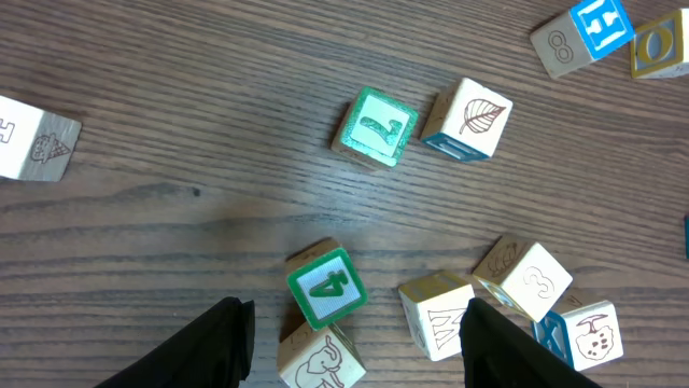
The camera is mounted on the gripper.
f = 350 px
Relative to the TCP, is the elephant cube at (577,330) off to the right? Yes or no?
Yes.
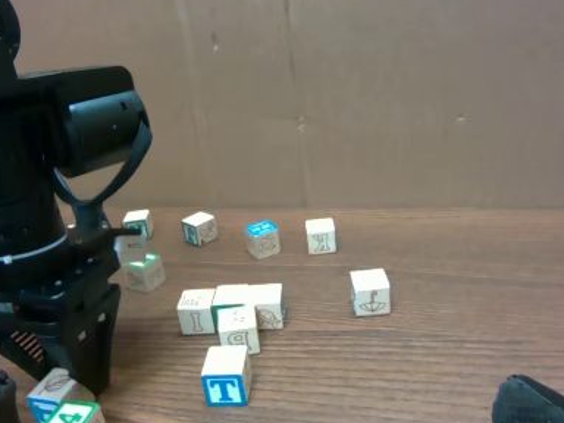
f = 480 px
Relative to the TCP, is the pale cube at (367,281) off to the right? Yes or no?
Yes.
